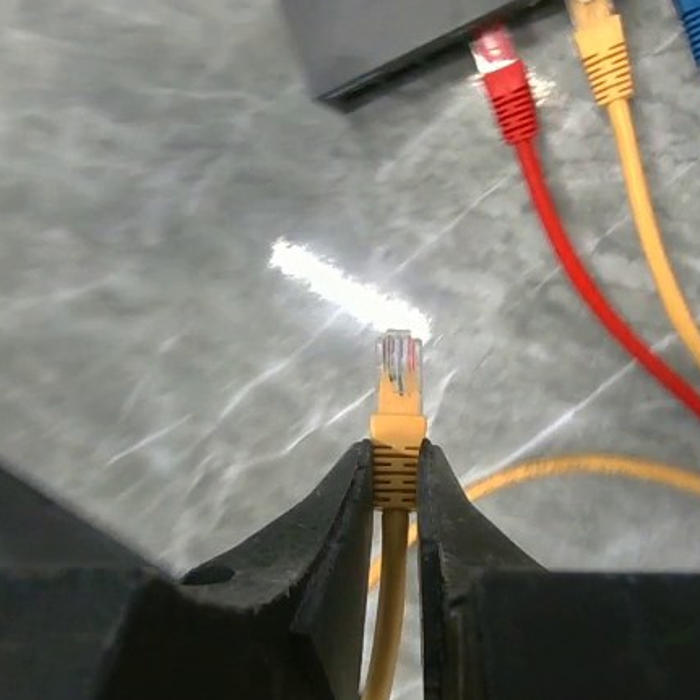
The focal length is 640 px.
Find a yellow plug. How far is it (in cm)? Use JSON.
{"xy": [606, 64], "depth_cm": 18.3}
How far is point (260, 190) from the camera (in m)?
0.235
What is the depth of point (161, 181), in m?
0.245
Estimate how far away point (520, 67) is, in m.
0.189
